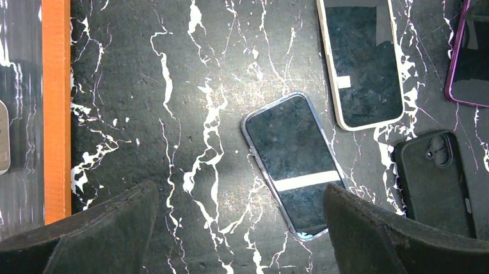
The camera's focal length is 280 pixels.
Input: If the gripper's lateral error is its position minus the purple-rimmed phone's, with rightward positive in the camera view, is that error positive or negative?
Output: Negative
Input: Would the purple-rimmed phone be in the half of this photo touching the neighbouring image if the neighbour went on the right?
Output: Yes
